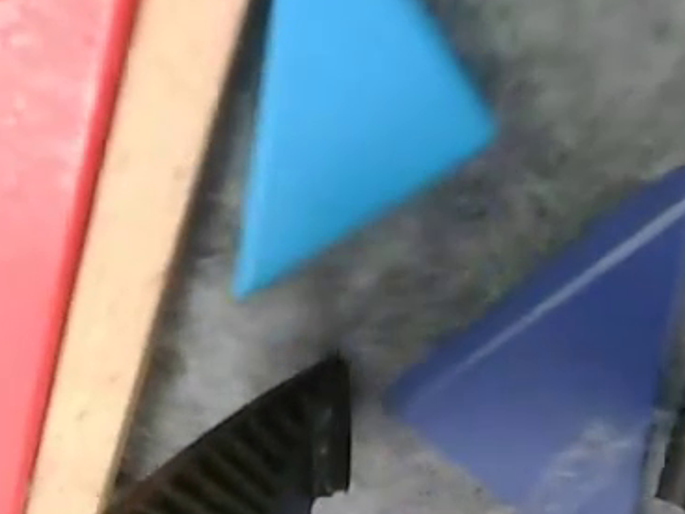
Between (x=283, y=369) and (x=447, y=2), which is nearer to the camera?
(x=447, y=2)

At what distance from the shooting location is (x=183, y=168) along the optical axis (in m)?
0.092

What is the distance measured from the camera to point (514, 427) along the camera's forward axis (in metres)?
0.112

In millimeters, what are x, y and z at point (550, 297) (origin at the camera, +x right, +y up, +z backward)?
(25, -5, -101)

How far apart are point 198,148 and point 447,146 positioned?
26mm

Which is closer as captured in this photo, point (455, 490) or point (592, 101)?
point (592, 101)

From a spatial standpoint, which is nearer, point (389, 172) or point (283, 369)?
point (389, 172)

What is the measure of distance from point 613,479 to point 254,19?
3.01 inches

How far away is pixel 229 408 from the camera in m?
0.124

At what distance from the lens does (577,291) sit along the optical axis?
100 millimetres

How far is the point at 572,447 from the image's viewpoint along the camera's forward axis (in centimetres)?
11.2

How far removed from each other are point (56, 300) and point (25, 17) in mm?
34

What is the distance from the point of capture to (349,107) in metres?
0.085

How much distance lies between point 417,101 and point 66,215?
0.041m

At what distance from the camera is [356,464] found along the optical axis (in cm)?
12.7

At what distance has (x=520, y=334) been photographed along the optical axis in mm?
104

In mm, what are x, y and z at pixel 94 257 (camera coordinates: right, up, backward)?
(-28, 0, -99)

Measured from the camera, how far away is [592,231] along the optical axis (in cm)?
10.0

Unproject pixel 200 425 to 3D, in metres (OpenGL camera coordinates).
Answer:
(-0.021, -0.025, -0.126)

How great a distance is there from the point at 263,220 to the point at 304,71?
0.018 meters
